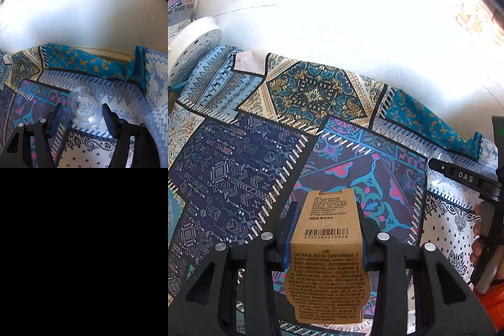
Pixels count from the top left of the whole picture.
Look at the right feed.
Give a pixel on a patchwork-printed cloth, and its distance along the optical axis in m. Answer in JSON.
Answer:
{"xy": [235, 160], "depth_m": 0.192}

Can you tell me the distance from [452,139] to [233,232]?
37.1 centimetres

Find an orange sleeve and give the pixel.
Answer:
(501, 297)

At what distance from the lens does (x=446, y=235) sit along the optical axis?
20.4 cm

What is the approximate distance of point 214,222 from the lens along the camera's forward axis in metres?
0.149

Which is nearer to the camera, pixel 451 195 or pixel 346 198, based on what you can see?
pixel 346 198

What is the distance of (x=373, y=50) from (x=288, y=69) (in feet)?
0.517

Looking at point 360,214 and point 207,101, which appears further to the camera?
point 207,101

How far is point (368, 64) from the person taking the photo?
0.230 metres

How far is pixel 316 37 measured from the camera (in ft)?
0.689

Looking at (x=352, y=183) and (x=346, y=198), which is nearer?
(x=346, y=198)

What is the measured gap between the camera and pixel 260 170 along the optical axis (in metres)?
0.194

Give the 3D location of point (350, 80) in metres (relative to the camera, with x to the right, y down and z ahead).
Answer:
(0.027, -0.152, 0.248)

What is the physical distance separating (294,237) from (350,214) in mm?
39

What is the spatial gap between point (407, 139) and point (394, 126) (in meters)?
0.035

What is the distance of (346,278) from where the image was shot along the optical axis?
0.230ft

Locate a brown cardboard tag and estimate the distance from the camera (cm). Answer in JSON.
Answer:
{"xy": [325, 258], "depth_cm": 7.3}

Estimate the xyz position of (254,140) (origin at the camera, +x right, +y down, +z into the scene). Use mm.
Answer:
(-121, -41, 212)

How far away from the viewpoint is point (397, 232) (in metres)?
0.193

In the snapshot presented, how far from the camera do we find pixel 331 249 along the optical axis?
73 mm
